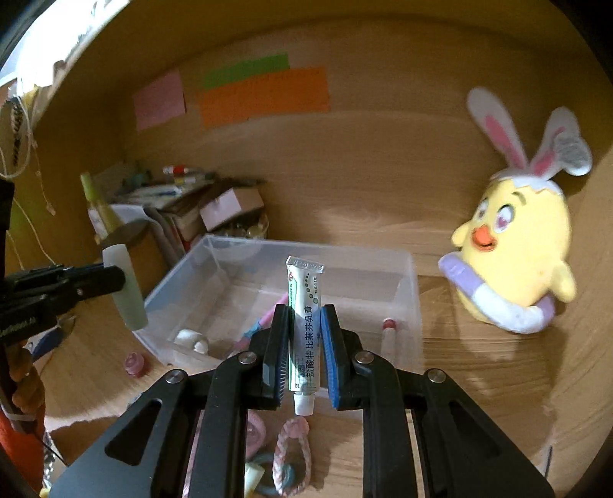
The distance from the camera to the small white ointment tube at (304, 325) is 4.4in.
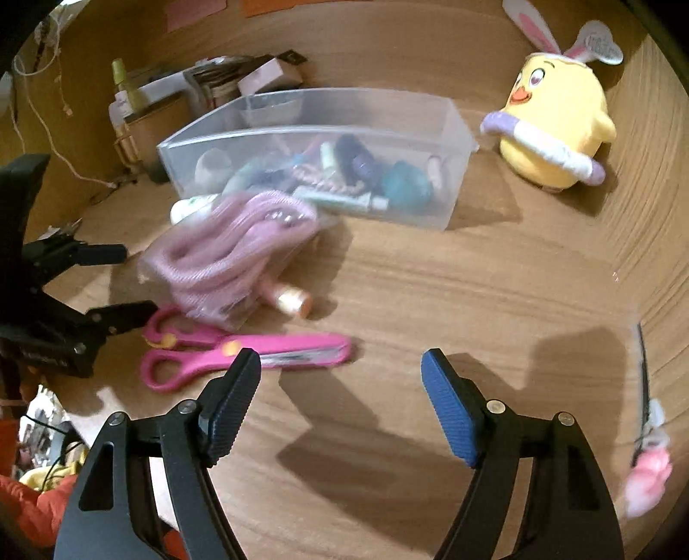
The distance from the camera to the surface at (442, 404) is 3.4in.
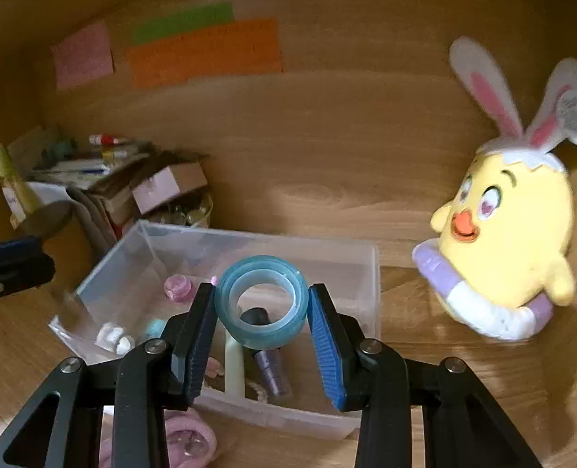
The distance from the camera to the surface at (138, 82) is 12.2in.
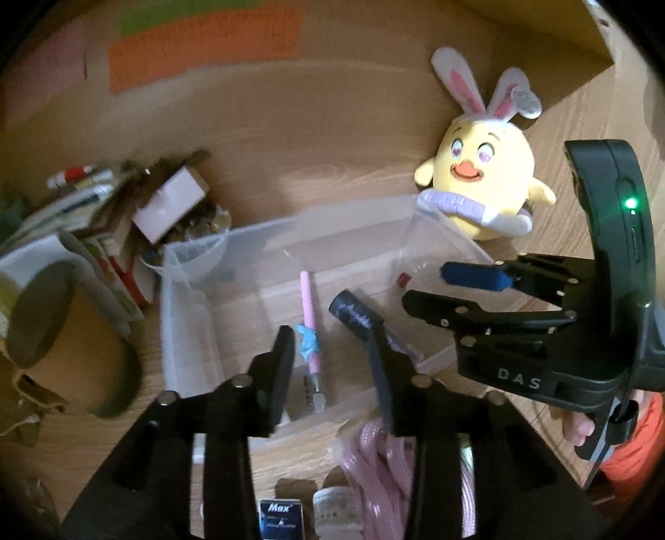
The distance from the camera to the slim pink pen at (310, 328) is 8.4in.
